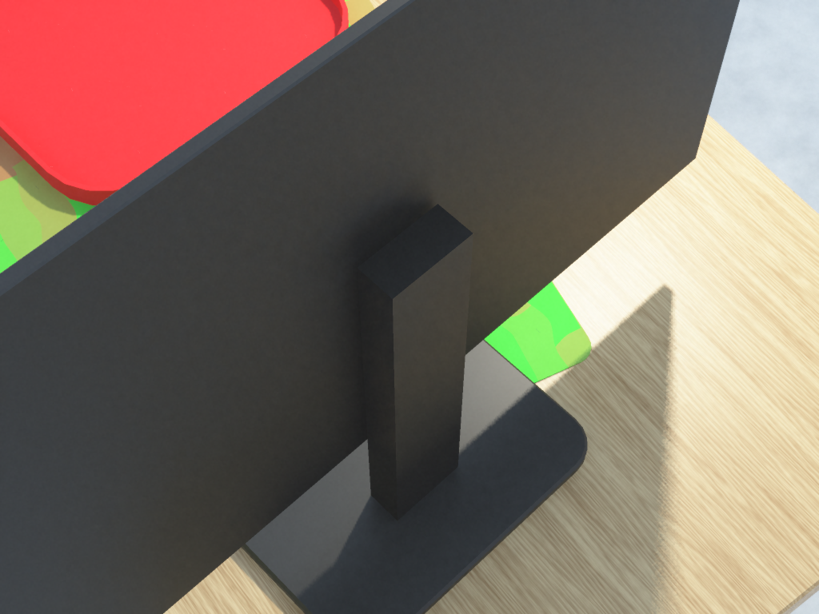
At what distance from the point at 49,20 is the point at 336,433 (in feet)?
1.695

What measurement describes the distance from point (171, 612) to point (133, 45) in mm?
473

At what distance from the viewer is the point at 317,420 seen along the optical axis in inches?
30.43

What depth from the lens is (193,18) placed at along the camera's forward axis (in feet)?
3.742

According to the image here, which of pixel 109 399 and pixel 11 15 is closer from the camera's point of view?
pixel 109 399

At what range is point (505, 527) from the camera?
902 mm

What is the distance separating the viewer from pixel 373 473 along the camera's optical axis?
2.886ft

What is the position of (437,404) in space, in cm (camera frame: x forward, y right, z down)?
(81.7, 1.6, 5.6)

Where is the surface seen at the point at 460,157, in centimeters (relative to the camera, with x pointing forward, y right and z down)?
(69.2, 2.5, -7.3)

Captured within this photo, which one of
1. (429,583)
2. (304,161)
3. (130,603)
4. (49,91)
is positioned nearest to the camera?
(304,161)

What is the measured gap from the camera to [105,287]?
1.769 ft

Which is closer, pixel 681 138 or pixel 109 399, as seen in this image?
pixel 109 399

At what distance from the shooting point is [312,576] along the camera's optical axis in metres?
0.884

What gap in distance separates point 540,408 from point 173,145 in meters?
0.353

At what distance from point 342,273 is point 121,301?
150 mm

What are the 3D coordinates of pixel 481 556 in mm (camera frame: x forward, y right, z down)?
(893, 45, 158)

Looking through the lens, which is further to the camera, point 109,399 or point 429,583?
point 429,583

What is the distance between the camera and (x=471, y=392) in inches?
37.51

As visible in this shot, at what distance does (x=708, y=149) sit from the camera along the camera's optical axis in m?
1.075

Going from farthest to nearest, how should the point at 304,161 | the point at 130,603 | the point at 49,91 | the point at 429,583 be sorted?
the point at 49,91
the point at 429,583
the point at 130,603
the point at 304,161

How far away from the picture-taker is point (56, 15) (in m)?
1.143

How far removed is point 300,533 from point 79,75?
1.421ft

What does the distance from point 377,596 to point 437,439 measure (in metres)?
0.108
